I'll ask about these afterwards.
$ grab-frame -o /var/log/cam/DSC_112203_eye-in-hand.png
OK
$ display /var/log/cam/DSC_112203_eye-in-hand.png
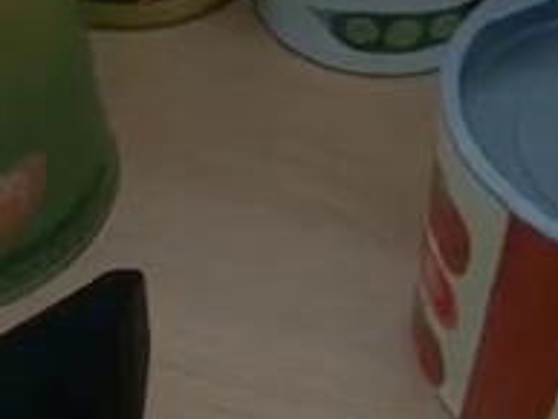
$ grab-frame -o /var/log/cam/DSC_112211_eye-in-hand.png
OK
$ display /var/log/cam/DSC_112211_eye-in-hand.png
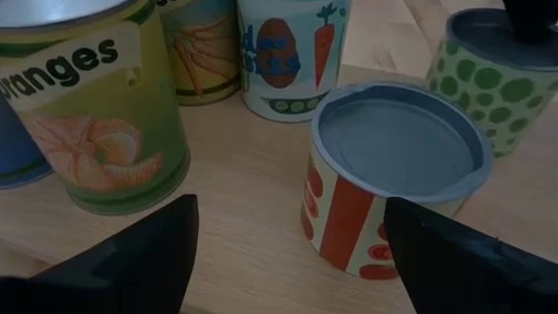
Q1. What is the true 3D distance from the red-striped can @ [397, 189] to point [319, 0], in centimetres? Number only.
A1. 10.4

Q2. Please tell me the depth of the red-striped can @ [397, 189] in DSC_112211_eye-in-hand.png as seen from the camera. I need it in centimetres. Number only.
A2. 12.1

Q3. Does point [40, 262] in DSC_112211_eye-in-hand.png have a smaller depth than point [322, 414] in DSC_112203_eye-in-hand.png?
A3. no

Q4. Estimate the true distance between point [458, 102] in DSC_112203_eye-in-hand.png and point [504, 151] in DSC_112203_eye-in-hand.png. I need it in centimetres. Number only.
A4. 1.0

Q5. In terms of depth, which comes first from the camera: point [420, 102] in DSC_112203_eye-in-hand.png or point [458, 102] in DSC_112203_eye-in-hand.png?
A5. point [458, 102] in DSC_112203_eye-in-hand.png

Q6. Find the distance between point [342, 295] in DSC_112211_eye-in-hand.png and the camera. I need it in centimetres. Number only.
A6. 15.0

